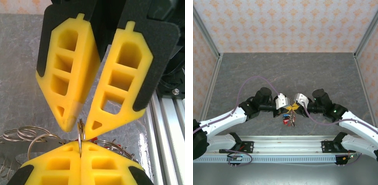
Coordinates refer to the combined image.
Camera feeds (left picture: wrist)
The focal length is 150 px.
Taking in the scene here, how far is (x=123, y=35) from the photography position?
0.226 ft

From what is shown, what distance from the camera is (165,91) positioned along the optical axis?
1.108 feet

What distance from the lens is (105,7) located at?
0.089m

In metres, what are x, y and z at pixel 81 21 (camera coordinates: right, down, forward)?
(-0.005, -0.035, 0.074)

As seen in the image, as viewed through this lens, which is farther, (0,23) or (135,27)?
(0,23)

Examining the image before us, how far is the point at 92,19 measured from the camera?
0.076 meters

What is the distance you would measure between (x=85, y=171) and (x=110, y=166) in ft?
0.058

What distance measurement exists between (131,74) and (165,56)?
15 millimetres

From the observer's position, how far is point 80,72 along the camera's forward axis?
0.079 m

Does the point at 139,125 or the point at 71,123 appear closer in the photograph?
the point at 71,123

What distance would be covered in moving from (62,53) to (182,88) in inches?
13.39

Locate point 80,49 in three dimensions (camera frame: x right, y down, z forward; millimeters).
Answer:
(-6, -21, 76)

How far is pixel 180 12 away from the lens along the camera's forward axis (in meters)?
0.087

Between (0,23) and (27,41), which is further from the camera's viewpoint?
(0,23)

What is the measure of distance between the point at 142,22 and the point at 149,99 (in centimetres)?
3.4

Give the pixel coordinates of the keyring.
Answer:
[79,129]

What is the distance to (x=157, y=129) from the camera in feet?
0.975

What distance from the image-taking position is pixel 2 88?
1.105 ft
